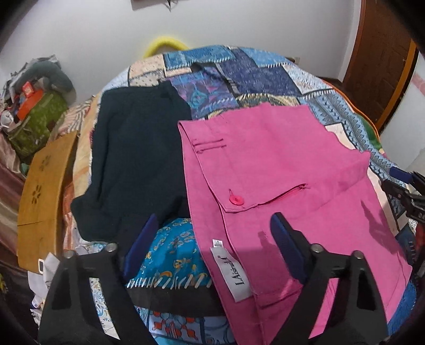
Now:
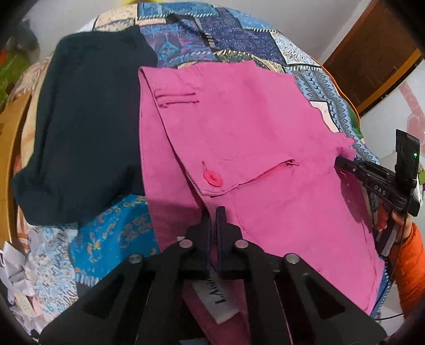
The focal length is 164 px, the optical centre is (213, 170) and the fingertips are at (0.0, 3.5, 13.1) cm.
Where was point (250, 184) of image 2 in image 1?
[269, 205]
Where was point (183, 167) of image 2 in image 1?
[214, 194]
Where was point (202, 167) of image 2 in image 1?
[229, 192]
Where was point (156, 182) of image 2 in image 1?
[199, 208]
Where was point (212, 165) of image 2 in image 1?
[237, 191]
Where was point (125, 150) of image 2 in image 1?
[172, 185]
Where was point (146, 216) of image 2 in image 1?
[191, 231]
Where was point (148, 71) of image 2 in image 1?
[185, 124]
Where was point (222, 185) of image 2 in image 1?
[243, 204]
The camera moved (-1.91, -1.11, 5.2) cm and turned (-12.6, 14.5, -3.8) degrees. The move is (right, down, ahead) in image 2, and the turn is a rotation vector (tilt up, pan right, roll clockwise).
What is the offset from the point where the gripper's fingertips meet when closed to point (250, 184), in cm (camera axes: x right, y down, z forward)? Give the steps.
In image 1: (269, 205)
Lens distortion: too large to triangulate
Estimated depth ≈ 15.2 cm
Right of the camera = (x - centre x) * depth / focal length = (250 - 213) * 15.2 / 164 = 3.4 cm
Down from the camera = (y - centre y) * depth / focal length = (184 - 170) * 15.2 / 164 = 1.3 cm
From the fingertips = (right, down, depth) - fingertips = (3.4, 1.3, 15.2) - (0.0, 3.5, 13.1) = (3.4, -2.2, 2.1) cm
Between the fingers? no
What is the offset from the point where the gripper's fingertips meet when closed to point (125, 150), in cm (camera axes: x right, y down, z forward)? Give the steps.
In image 1: (172, 185)
Lens distortion: too large to triangulate
Estimated depth ≈ 13.3 cm
Right of the camera ≈ -8.0 cm
Down from the camera ≈ -1.8 cm
From the fingertips = (right, down, depth) - fingertips = (-8.0, -1.8, 13.3) - (0.0, 3.5, 13.1) = (-8.0, -5.3, 0.2) cm
Between the fingers? no
